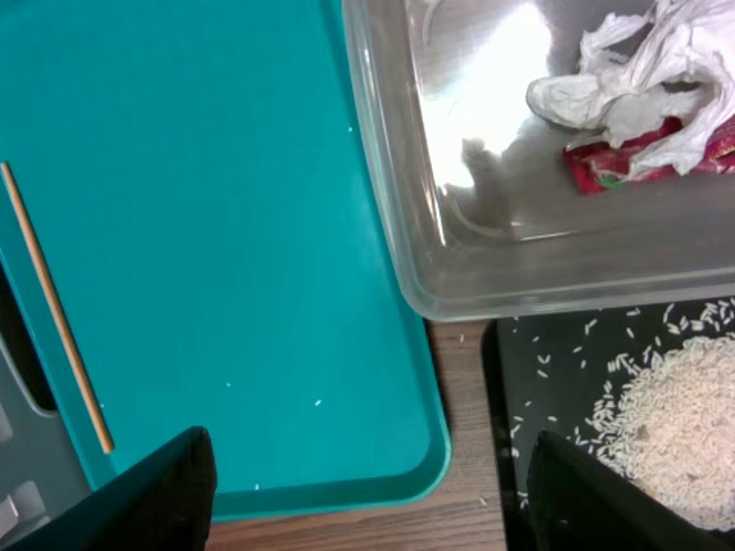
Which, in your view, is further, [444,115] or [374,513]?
[374,513]

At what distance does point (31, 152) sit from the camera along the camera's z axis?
1.184 ft

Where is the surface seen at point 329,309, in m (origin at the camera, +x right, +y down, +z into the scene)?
(-0.025, 0.023, 0.339)

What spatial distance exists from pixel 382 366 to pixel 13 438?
10.98 inches

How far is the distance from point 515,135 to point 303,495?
0.973 ft

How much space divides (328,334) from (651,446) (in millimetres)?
218

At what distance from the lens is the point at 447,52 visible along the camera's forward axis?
0.28 m

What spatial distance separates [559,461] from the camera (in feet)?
0.26

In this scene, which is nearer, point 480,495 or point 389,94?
point 389,94

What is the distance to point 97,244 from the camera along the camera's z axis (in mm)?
367

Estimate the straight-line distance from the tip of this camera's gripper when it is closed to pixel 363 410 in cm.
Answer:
26.5

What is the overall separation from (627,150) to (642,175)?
18 mm

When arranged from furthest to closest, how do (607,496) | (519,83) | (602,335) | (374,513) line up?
(374,513) > (602,335) > (519,83) > (607,496)

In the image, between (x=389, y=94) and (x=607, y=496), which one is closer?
(x=607, y=496)

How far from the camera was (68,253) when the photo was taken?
1.230ft

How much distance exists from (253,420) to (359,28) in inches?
11.21

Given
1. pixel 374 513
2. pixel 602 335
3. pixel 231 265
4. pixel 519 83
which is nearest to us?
pixel 519 83

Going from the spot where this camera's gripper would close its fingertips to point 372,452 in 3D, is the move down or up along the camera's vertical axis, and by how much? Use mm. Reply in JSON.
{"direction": "down", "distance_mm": 93}

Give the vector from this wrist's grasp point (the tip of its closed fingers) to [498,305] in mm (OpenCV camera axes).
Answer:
(56, -22, 120)

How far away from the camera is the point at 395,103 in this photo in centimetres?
29.1

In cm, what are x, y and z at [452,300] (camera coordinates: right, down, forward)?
(3.8, 1.1, 22.0)

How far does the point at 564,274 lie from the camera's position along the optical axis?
0.754ft

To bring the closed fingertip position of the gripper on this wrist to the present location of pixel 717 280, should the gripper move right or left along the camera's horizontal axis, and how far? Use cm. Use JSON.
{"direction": "right", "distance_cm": 13.8}

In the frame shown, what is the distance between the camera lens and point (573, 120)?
10.21 inches

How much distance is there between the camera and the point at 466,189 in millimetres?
296

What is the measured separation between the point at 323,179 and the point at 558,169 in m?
0.14

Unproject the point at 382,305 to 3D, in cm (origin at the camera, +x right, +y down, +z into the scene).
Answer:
(1.0, 2.0, 33.0)
